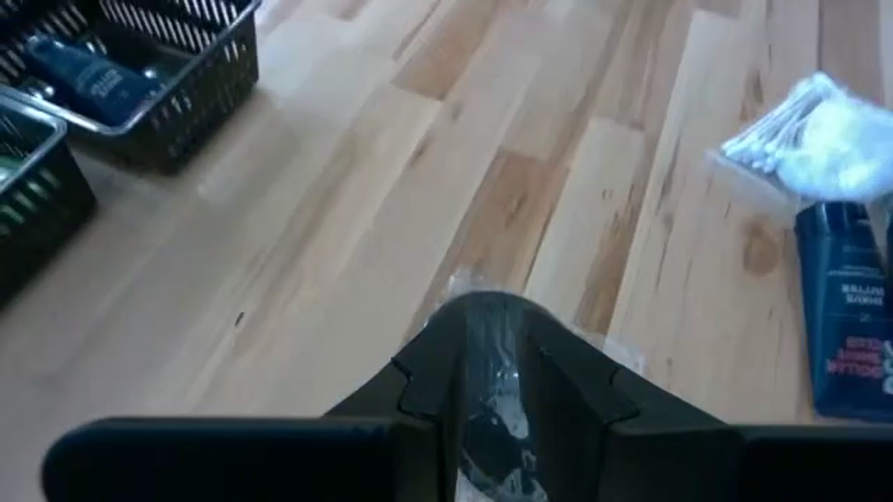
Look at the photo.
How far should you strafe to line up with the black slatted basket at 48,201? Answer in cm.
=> 19.3 cm to the left, roughly.
